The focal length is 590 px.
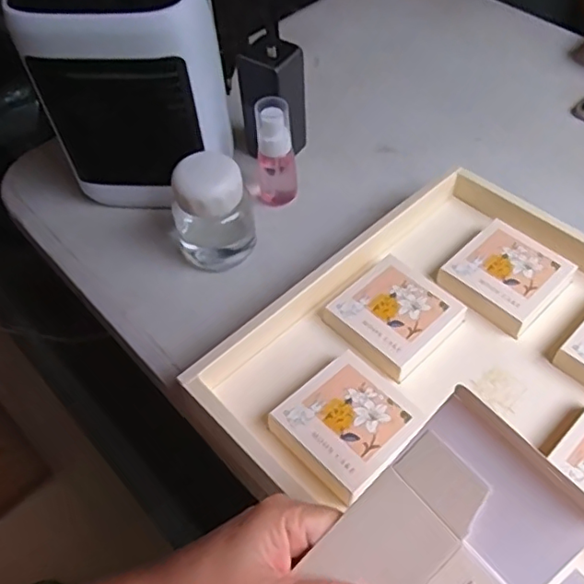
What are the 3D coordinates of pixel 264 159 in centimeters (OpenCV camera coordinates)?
(-2.8, -13.6, 60.8)

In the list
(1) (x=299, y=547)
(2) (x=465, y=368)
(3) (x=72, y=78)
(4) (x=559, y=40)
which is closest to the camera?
(1) (x=299, y=547)

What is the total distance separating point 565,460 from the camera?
40.3cm

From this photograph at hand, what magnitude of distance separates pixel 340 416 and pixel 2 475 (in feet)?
2.872

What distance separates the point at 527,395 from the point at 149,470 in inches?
44.66

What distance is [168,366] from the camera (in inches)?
21.01

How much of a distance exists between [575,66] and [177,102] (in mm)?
576

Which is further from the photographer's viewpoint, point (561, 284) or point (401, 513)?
point (561, 284)

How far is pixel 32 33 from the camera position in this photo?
0.486m

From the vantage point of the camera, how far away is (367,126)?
731 millimetres

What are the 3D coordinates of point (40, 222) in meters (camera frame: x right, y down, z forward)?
(-0.282, -0.078, 0.674)

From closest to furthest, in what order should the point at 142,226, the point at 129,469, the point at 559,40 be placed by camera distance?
the point at 142,226 → the point at 559,40 → the point at 129,469

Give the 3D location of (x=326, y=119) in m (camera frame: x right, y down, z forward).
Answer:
(0.043, -0.216, 0.739)

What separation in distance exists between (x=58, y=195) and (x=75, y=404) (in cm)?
79.6

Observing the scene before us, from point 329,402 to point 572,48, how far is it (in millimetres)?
683

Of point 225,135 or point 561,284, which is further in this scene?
point 225,135

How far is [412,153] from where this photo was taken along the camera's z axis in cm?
69.5

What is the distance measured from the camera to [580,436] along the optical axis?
0.413 m

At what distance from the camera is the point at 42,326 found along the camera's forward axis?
5.719 ft

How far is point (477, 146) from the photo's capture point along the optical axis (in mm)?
710

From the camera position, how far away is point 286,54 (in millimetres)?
590

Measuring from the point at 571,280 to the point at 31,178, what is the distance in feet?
1.885

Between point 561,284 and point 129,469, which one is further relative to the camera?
point 129,469
